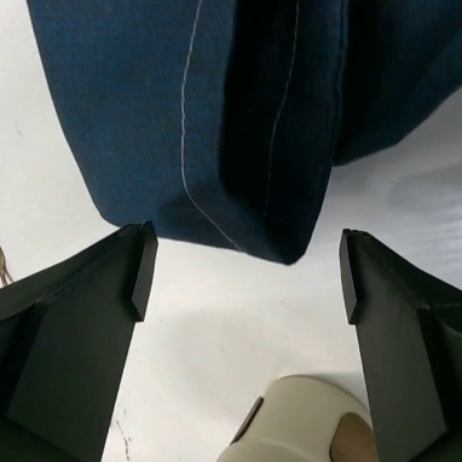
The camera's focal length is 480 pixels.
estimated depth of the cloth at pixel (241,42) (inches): 5.6
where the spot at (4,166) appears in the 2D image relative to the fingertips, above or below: above
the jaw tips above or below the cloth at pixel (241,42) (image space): below
